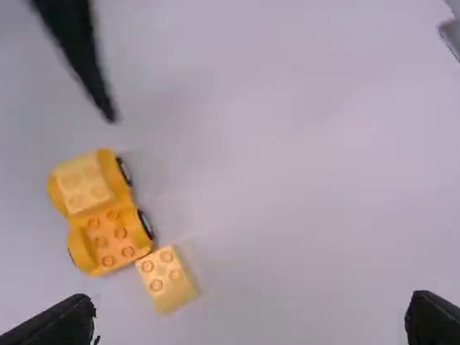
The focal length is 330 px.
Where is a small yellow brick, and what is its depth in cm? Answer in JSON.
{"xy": [166, 279], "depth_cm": 25.6}
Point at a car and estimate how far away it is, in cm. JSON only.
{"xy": [106, 228], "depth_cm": 25.9}
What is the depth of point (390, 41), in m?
0.34
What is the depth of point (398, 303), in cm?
28.9
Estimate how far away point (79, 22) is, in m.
0.14
